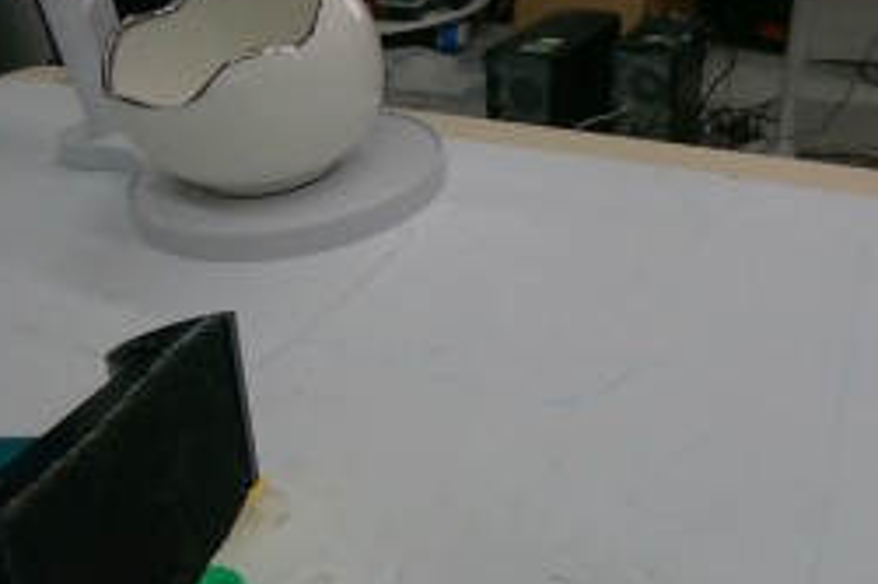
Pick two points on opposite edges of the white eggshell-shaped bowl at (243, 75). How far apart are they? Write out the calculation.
Real size ≈ 12.5 cm
Edge pixels: (117, 123), (375, 37)
Size in the image = sqrt((375 - 117)^2 + (123 - 37)^2) = 272 px
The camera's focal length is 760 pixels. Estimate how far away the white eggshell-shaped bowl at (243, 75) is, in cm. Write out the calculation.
Distance = focal length * real size / size in the image = 760 * 12.5 / 272 = 34.9 cm
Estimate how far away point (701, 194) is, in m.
0.390
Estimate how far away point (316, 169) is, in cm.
37.9
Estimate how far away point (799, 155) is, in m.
1.955
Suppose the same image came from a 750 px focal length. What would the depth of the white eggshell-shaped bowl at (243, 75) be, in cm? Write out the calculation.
Distance = focal length * real size / size in the image = 750 * 12.5 / 272 = 34.5 cm
